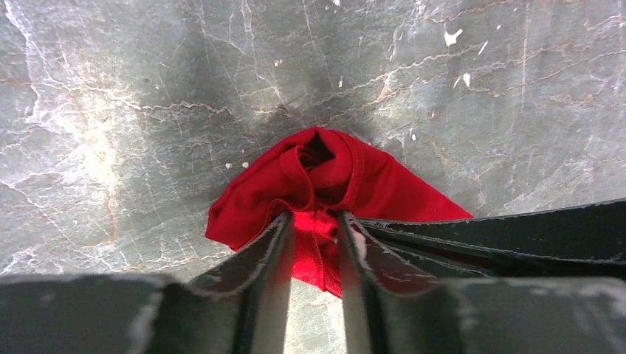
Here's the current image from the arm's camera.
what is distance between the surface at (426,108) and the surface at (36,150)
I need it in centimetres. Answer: About 16.6 centimeters.
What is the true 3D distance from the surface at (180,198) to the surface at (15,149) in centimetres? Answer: Best guess: 5.5 centimeters.
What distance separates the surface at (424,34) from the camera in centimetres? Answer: Approximately 15.0 centimeters.
